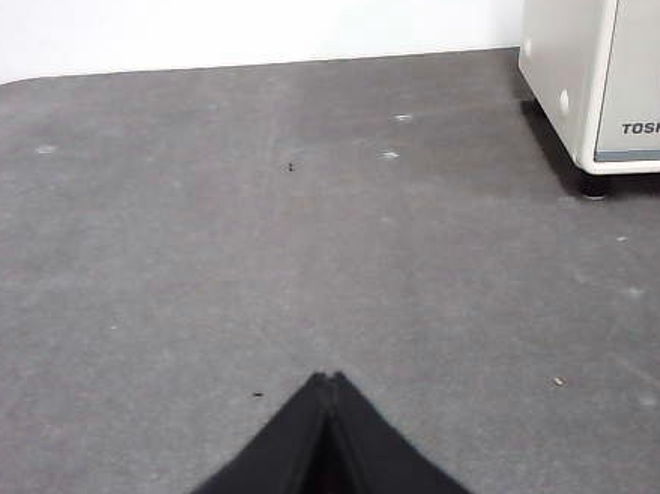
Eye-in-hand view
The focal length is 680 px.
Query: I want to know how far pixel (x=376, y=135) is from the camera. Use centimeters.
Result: Roughly 55.4 centimeters.
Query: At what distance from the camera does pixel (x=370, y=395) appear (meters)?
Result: Roughly 0.300 meters.
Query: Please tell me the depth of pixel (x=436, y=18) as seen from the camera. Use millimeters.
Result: Roughly 729 millimeters.
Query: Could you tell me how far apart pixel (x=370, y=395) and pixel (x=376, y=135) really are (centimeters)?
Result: Roughly 29.9 centimeters.
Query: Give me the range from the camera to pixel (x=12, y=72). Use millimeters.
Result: Roughly 758 millimeters.
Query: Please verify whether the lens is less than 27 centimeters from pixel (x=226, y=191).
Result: No.
